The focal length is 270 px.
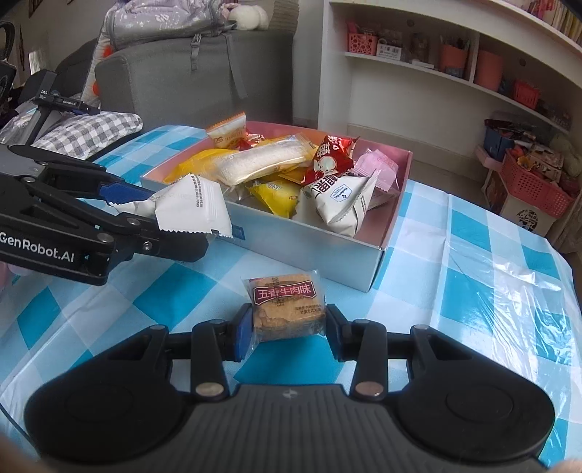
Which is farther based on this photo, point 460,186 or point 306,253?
point 460,186

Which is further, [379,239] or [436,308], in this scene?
[379,239]

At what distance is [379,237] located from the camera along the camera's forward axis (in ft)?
0.795

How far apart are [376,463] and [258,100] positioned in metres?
1.023

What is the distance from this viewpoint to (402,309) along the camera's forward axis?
18.8cm

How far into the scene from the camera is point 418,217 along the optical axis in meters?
0.272

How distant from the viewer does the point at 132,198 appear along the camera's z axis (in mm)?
161

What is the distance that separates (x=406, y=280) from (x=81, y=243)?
0.715 ft

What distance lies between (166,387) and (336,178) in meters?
0.193

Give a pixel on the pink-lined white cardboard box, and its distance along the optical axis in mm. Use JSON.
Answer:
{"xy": [313, 251], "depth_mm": 197}

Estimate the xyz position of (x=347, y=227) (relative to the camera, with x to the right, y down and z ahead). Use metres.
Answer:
(0.043, -0.014, 0.192)

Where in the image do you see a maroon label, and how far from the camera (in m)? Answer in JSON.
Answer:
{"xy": [285, 292], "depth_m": 0.138}

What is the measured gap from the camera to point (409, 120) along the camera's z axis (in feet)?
3.376

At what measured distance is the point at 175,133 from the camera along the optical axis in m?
0.452

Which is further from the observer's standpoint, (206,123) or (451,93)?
(451,93)

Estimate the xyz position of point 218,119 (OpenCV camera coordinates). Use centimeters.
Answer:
(-21.3, -38.7, 73.7)

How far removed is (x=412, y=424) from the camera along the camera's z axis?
4.2 centimetres

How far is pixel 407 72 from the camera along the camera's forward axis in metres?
0.883

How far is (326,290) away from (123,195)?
163mm
